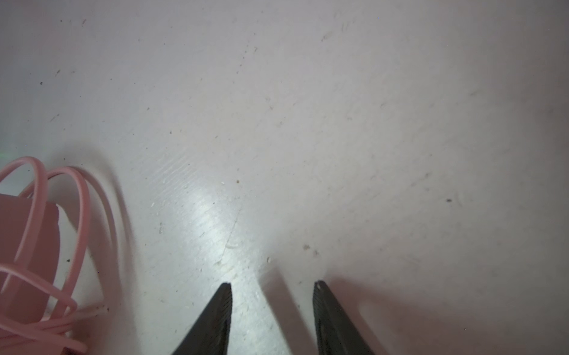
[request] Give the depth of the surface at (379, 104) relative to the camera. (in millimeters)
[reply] 104 millimeters.
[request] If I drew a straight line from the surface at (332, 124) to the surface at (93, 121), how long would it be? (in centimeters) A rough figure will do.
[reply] 22 centimeters.
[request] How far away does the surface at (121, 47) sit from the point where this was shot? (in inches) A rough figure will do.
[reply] 7 inches.
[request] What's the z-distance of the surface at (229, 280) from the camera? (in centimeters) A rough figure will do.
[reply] 12 centimeters.
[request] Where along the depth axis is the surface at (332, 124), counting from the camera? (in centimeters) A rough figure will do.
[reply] 11 centimeters.
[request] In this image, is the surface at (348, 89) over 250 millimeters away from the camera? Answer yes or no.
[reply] No.
